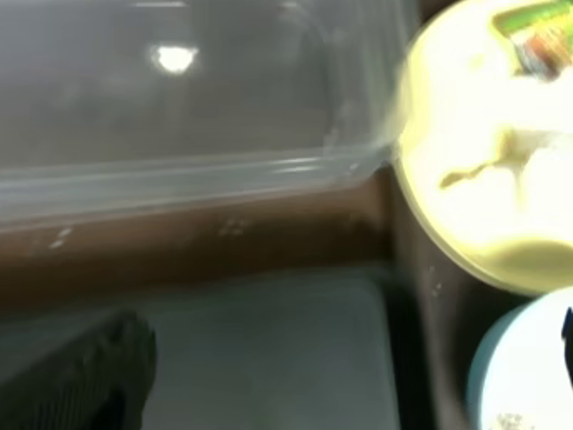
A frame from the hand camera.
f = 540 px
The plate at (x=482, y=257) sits 23cm from the gripper's fingertips.
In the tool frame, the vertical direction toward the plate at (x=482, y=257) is down.
